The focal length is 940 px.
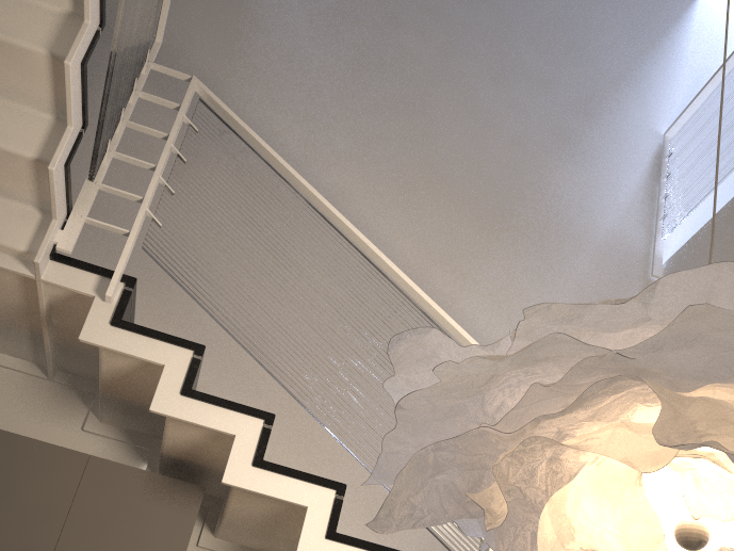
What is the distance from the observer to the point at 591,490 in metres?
1.44

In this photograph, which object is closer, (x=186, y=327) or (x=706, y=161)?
(x=186, y=327)

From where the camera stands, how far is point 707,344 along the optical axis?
1.15m

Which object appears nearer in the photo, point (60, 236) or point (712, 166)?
point (60, 236)

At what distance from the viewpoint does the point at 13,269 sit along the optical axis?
322 cm

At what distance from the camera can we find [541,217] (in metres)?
5.08

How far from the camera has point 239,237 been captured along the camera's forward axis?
344 centimetres

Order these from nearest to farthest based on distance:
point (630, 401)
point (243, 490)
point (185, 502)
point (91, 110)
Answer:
1. point (630, 401)
2. point (243, 490)
3. point (185, 502)
4. point (91, 110)

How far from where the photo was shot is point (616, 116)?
559 centimetres

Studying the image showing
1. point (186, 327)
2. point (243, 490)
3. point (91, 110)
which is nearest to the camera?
point (243, 490)

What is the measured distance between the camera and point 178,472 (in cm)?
372

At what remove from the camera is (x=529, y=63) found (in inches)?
221

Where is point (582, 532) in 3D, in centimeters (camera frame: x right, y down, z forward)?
(35, 41, 148)

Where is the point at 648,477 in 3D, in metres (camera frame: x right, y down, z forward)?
(0.45, 0.32, 1.48)

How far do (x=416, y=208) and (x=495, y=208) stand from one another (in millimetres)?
449

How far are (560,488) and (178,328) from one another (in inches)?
113

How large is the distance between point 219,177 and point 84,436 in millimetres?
1251

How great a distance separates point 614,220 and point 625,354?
4087 mm

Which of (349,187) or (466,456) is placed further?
(349,187)

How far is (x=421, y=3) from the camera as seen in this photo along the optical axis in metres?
5.62

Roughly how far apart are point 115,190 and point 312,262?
735 millimetres

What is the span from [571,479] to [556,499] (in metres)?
0.10

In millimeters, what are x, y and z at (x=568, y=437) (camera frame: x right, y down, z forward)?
(346, 277, 1594)
